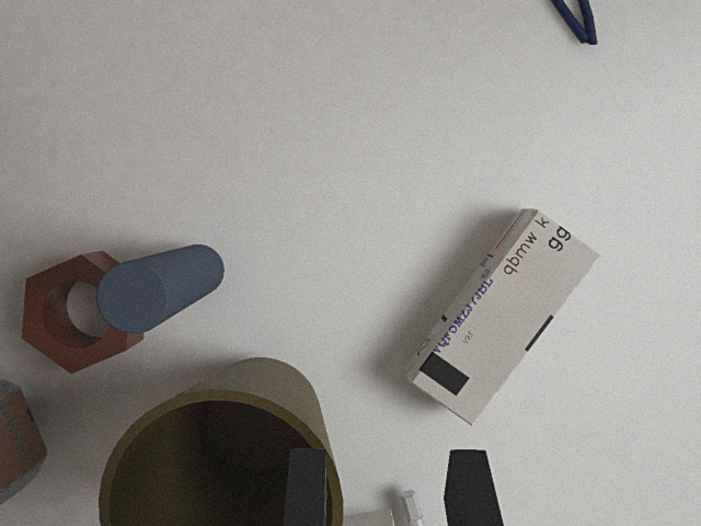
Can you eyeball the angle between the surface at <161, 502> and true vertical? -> 8°.
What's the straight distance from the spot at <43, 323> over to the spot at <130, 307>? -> 3 in.
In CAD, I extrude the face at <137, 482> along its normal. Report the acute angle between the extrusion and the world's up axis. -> 82°.
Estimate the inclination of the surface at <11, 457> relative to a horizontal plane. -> 79°.
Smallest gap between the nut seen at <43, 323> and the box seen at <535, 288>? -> 4 in.
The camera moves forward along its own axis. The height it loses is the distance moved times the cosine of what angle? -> 5°.
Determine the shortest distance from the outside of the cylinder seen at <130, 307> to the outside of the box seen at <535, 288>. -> 3 in.
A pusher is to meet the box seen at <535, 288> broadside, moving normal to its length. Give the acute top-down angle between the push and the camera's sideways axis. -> 34°.
